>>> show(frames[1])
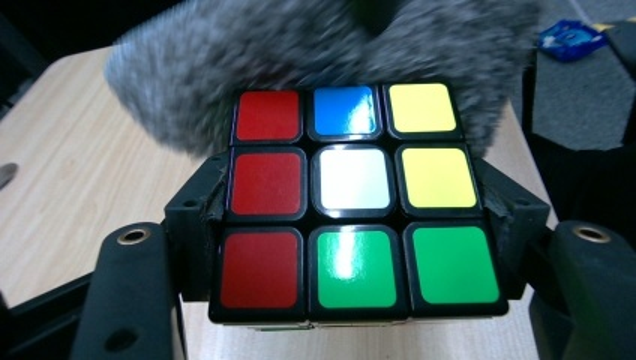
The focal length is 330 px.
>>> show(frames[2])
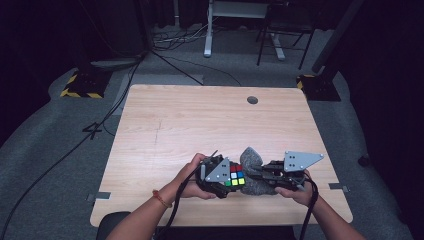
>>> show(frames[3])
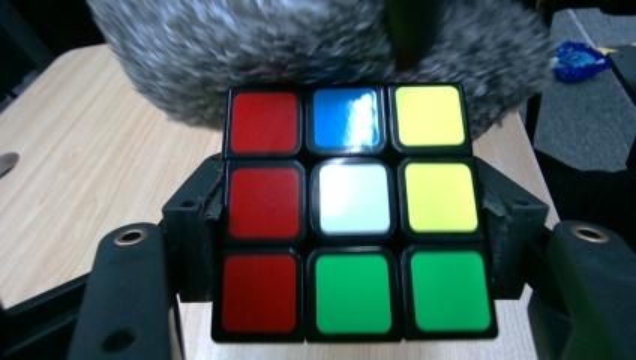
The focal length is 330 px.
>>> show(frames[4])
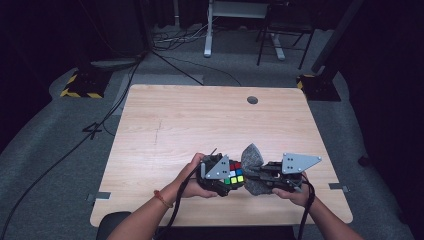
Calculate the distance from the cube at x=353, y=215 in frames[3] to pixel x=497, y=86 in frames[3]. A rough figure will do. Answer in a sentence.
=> My estimate is 3 inches.
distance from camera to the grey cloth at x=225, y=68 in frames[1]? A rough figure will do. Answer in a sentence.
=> That's 4 inches.
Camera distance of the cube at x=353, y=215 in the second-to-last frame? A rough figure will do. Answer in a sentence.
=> The cube at x=353, y=215 in the second-to-last frame sits about 3 inches away.
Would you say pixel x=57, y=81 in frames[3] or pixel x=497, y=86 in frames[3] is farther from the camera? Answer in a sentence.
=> My answer is pixel x=57, y=81 in frames[3].
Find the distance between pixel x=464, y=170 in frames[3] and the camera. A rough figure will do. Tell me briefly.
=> Roughly 3 inches from the viewpoint.
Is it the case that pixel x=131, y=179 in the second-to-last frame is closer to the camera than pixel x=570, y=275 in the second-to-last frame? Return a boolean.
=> False
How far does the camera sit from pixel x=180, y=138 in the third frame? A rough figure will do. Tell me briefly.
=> About 12 inches.
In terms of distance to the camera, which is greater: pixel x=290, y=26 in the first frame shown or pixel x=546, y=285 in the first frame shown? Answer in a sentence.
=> The more distant is pixel x=290, y=26 in the first frame shown.
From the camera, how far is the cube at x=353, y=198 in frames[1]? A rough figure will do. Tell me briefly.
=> 3 inches, roughly.
